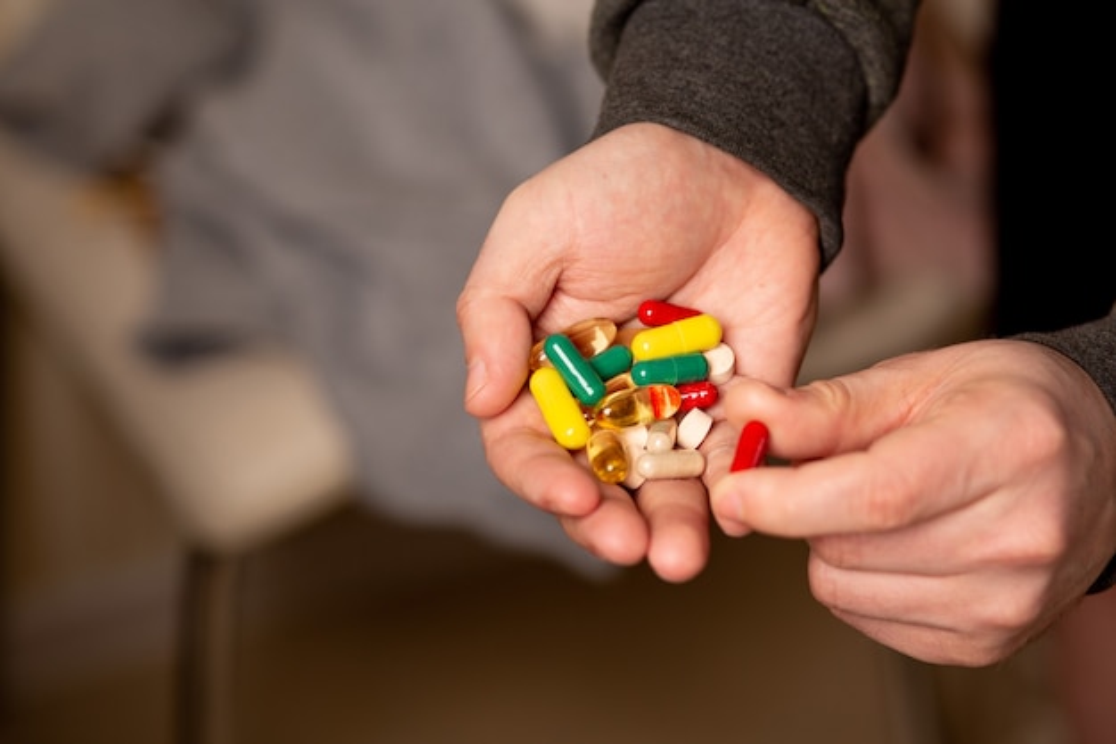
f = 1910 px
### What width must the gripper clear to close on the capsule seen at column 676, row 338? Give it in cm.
0.8 cm

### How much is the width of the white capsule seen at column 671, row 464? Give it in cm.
0.6 cm

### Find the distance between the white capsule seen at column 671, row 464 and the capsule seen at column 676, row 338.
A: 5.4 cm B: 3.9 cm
B

